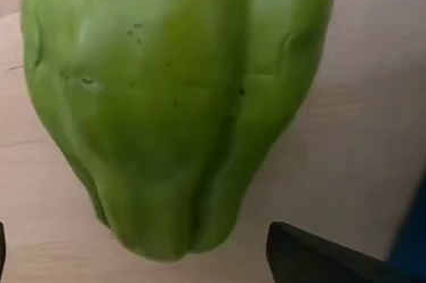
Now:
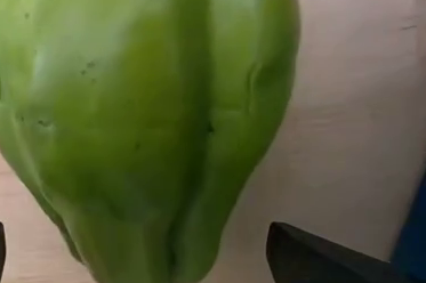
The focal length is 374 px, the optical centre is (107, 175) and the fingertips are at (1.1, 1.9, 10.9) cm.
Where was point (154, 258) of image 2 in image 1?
[178, 221]
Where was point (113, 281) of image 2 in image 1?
[138, 242]
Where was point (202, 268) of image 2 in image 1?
[220, 234]
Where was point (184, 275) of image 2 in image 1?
[203, 240]
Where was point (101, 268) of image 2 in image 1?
[126, 229]
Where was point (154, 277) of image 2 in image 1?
[176, 241]
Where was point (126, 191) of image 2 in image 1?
[160, 150]
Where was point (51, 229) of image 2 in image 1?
[75, 194]
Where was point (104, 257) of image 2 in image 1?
[131, 217]
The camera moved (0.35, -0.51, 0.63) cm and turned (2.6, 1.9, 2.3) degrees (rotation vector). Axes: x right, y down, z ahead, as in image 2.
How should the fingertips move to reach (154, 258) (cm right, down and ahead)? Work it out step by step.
Match in image 1: (178, 221)
Lens distortion: small
With the camera's turn undone = (178, 221) rotated by (-2.6, -1.9, -2.3) degrees = (168, 235)
Disparity in y = 235 - 258 = -23 px
Pixels from centre = 235 - 175 = 60 px
Depth = (focal length * move down - pixels from centre * move ahead) / disparity = (374 * (-0.51) - 60 * 0.63) / (-23) = (-190.74 - 37.8) / (-23) = -228.54 / (-23) = 9.9 cm
Right of the camera = (x - centre x) * depth / focal length = (154 - 107) * 9.9 / 374 = 1.2 cm
Down from the camera = (y - centre y) * depth / focal length = (258 - 175) * 9.9 / 374 = 2.2 cm
Offset = (right, down, depth) - fingertips = (1.2, 2.2, 9.9) - (1.1, 1.9, 10.9) = (0.1, 0.3, -1.0) cm
Between the fingers? yes
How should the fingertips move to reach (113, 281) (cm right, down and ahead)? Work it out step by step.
Match in image 1: (138, 242)
Lens distortion: small
With the camera's turn undone = (138, 242) rotated by (-2.6, -1.9, -2.3) degrees = (129, 258)
Disparity in y = 258 - 281 = -23 px
Pixels from centre = 258 - 175 = 83 px
Depth = (focal length * move down - pixels from centre * move ahead) / disparity = (374 * (-0.51) - 83 * 0.63) / (-23) = (-190.74 - 52.29) / (-23) = -243.03 / (-23) = 10.6 cm
Right of the camera = (x - centre x) * depth / focal length = (113 - 107) * 10.6 / 374 = 0.2 cm
Down from the camera = (y - centre y) * depth / focal length = (281 - 175) * 10.6 / 374 = 3.0 cm
Offset = (right, down, depth) - fingertips = (0.2, 3.0, 10.6) - (1.1, 1.9, 10.9) = (-0.9, 1.1, -0.3) cm
Between the fingers? yes
